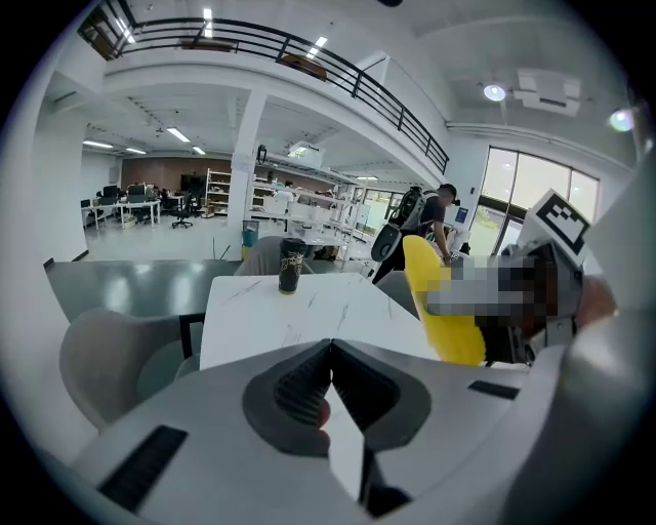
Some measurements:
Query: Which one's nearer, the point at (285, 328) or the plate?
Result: No plate visible
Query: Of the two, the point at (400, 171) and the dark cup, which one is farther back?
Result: The point at (400, 171)
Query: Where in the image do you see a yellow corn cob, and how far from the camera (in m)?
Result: No yellow corn cob visible
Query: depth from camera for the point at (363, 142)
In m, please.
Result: Approx. 2.33 m
